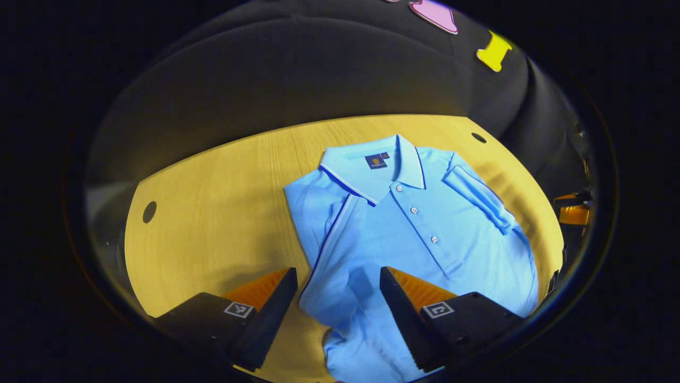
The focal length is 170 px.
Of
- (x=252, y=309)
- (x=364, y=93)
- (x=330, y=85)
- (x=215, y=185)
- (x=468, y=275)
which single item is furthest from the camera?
(x=364, y=93)

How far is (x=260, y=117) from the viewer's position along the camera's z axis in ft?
0.842

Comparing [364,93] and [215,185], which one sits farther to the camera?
[364,93]

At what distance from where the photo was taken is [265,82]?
0.183m

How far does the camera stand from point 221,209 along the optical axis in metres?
0.185

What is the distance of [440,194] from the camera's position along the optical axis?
8.55 inches

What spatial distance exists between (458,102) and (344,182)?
48.2cm

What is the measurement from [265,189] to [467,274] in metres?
0.285

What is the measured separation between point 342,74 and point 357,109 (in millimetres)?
114

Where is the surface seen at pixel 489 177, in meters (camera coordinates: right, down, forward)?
(0.301, -0.043, 0.257)

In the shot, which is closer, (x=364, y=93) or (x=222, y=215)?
(x=222, y=215)

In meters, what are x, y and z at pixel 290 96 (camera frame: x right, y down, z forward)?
(-0.089, -0.189, 0.235)

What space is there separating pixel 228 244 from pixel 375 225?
0.560 ft

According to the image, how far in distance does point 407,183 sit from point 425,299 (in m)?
0.175

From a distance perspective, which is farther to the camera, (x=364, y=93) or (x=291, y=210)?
(x=364, y=93)

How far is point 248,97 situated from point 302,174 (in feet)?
0.573

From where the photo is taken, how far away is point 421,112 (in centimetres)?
38.3

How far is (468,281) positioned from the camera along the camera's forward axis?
0.135 m

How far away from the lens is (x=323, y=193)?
207mm

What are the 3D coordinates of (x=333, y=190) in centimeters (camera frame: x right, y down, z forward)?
(-1.2, -0.8, 21.4)

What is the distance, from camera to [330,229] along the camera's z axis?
177 mm

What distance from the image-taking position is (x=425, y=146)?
29.7cm

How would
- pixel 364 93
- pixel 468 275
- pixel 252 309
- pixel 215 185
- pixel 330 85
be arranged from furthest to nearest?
pixel 364 93 → pixel 330 85 → pixel 215 185 → pixel 468 275 → pixel 252 309
